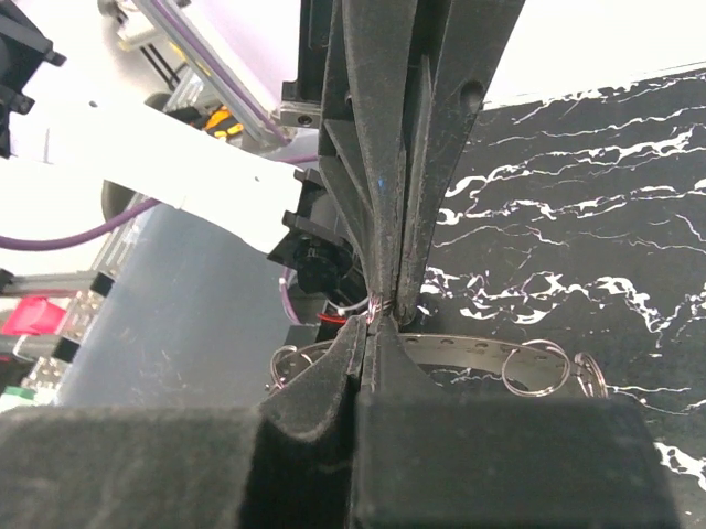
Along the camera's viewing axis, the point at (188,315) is 639 mm out.
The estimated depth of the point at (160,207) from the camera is 827 mm.
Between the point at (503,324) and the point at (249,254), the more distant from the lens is the point at (249,254).
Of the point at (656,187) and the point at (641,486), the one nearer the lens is the point at (641,486).
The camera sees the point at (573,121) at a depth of 495 mm.
